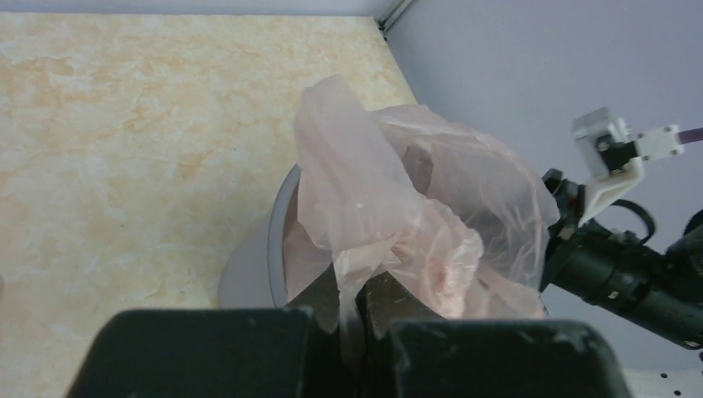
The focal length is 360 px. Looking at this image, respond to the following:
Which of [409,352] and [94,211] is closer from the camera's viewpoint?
[409,352]

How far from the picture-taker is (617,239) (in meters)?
0.273

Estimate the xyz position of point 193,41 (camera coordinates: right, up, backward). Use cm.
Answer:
(-26.4, 25.5, -57.3)

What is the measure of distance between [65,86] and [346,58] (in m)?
0.493

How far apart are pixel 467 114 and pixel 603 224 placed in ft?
1.201

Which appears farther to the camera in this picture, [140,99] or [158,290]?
[140,99]

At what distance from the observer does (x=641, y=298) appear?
258 mm

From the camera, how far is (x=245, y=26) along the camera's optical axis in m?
0.641

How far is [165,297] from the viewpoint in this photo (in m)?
0.436

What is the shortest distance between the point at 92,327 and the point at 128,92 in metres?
0.307

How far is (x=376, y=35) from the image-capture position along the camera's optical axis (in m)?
0.848

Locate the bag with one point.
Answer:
(398,199)

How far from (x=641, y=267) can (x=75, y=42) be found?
2.215 feet

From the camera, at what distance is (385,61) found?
0.833 metres

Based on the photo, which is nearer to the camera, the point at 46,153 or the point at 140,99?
the point at 46,153

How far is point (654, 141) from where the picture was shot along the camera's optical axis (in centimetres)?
22.3

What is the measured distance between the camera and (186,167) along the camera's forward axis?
502mm

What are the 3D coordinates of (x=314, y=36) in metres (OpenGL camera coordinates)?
(-0.088, 0.331, -0.729)
